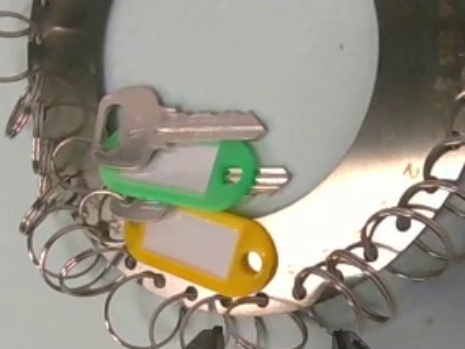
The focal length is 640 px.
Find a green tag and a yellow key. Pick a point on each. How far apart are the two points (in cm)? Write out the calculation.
Green tag: pixel (189, 176), depth ≈ 17.9 cm
Yellow key: pixel (226, 253), depth ≈ 17.6 cm
Difference in the image plane ≈ 2.4 cm
Depth difference = 17.9 - 17.6 = 0.3 cm
Straight-line distance = √(difference in the image plane² + depth difference²) = √(2.4² + 0.3²) = 2.4 cm
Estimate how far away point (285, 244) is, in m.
0.173
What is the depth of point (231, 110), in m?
0.176
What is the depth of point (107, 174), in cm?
18.8
